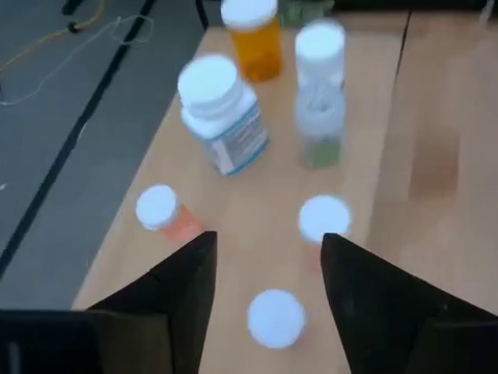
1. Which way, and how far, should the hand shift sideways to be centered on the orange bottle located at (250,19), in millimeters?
3 millimeters left
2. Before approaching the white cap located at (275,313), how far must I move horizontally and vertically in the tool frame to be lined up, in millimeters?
9 millimeters right, then 72 millimeters down
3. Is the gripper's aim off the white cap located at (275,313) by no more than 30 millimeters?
no
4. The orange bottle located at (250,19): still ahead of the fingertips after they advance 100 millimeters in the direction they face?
yes
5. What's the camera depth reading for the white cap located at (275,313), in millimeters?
187 millimeters
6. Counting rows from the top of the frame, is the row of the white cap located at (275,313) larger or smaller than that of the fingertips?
larger
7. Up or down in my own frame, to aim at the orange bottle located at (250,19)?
up
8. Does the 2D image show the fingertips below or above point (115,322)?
above
